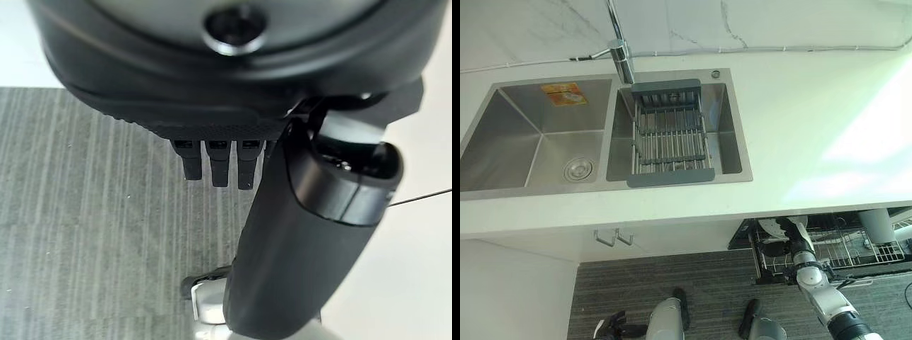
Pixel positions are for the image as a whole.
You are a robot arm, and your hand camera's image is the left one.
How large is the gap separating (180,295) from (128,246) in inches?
7.10

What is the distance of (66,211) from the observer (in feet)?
1.77

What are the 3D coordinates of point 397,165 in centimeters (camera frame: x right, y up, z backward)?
(4.6, 0.4, -6.1)

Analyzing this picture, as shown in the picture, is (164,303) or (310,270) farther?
(164,303)

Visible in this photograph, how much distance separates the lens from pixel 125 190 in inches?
22.49

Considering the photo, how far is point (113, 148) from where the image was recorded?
1.941 feet

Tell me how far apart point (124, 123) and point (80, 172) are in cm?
17.2

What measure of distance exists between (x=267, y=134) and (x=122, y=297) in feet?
1.97

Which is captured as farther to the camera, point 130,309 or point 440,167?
point 130,309

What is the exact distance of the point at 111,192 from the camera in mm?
564

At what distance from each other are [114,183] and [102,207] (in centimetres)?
6.7

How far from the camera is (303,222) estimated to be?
0.209ft

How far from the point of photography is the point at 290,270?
73 millimetres

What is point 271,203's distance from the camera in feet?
0.23

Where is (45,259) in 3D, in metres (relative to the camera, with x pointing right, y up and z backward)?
(-0.456, -0.191, -0.510)

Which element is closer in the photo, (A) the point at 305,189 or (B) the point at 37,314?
(A) the point at 305,189

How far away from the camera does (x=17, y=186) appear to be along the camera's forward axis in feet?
1.75

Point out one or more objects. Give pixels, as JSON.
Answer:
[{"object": "grey striped floor", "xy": [85, 212]}]
